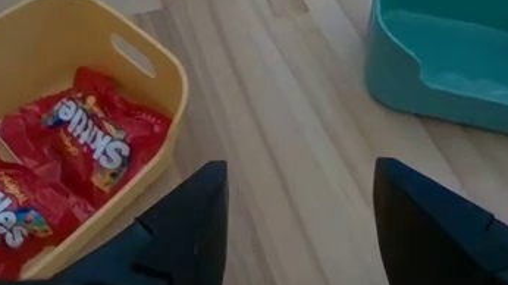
[request] Determine the left-right offset of the yellow bin at (11, 60) from the fingertips.
A: right 13 cm
B: left 13 cm
[reply] B
[request] How far the fingers are from the teal bin at (499, 24)?
A: 28 cm
B: 43 cm
[reply] A
[request] Would moving the gripper 34 cm in its pointing direction leave it still before the yellow bin at (11, 60)?
A: No
B: Yes
[reply] A
